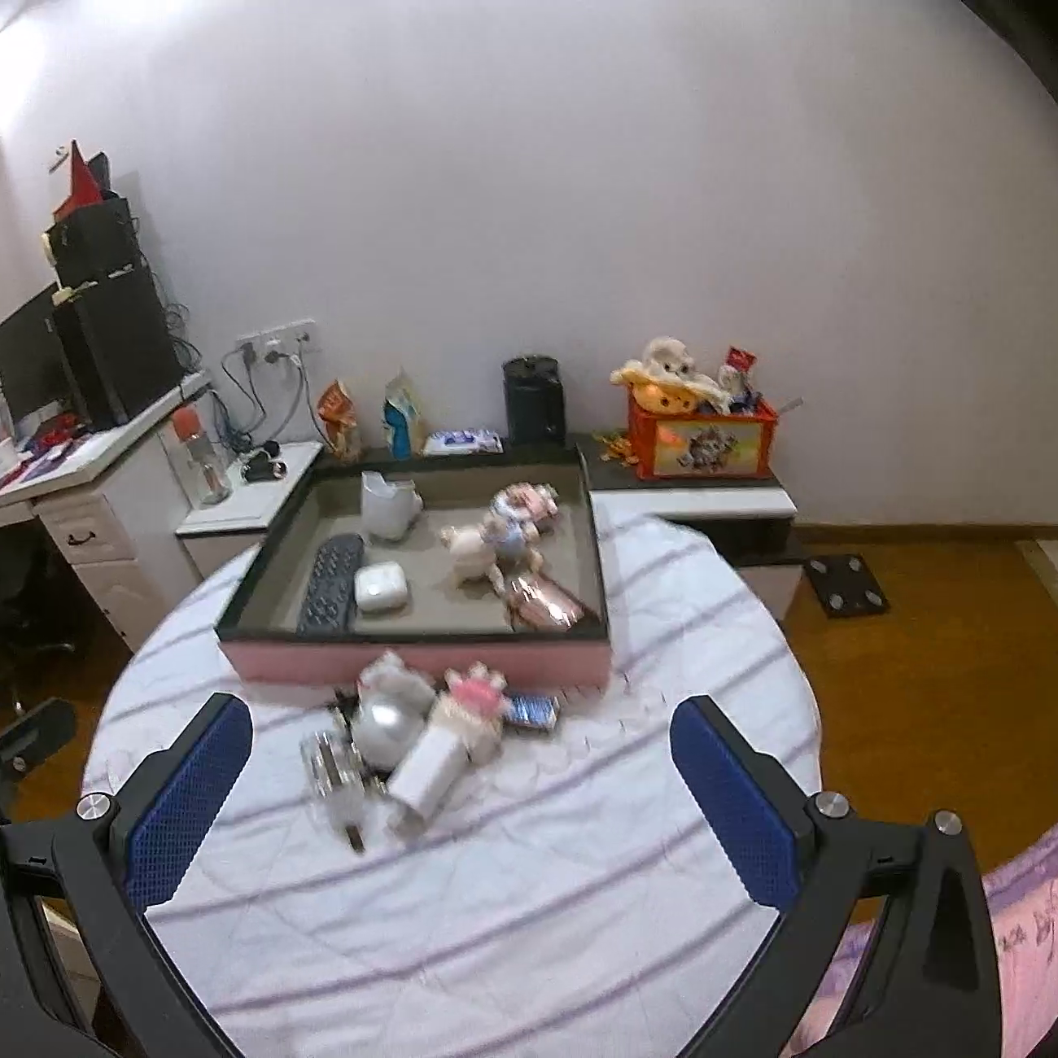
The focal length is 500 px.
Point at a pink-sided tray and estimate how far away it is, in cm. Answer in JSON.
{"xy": [417, 662], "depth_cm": 32.1}
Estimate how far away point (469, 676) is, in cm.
29.5
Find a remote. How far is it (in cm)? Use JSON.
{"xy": [330, 583], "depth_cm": 41.8}
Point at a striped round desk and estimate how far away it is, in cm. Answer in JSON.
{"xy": [669, 636], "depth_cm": 34.1}
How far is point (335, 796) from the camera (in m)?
0.27
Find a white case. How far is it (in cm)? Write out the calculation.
Position in the image: (379, 587)
Endpoints: (354, 592), (407, 583)
Size in pixels = sqrt((407 - 354)^2 + (592 - 583)^2) = 54 px
True size: about 4.4 cm
Distance from the camera = focal length * true size / size in pixels = 500 * 4.4 / 54 = 40.7 cm
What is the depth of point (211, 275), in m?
1.07
